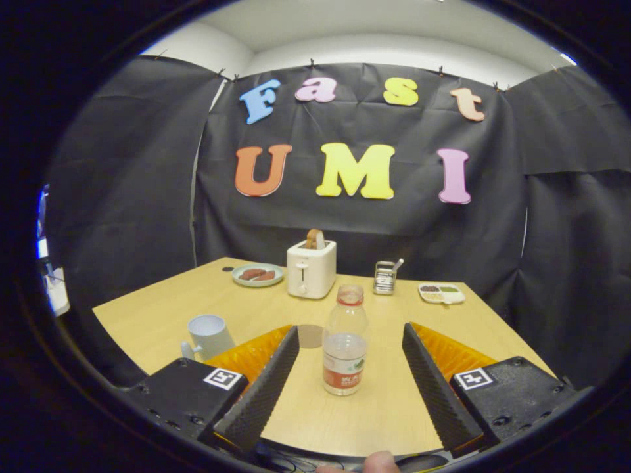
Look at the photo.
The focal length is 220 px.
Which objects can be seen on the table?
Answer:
A bottle, a mug, a toaster, a plate of food, a metal rack and a divided dish.
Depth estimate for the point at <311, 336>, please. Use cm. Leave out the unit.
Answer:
43
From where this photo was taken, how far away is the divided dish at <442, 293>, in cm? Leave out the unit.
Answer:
58
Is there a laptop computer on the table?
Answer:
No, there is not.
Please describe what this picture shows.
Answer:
A two-jawed gripper is positioned around a clear plastic bottle on a light wooden table set with various kitchen items, in front of a black curtain decorated with colorful letters.
